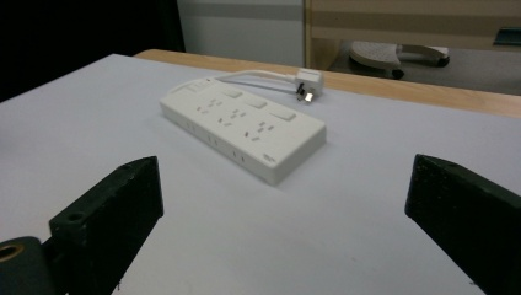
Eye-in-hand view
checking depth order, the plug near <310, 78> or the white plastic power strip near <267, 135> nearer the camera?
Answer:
The white plastic power strip sits closer.
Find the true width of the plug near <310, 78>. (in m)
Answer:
It's about 0.032 m across.
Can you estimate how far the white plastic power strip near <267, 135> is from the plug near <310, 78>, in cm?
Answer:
It comes to 12.3 cm.
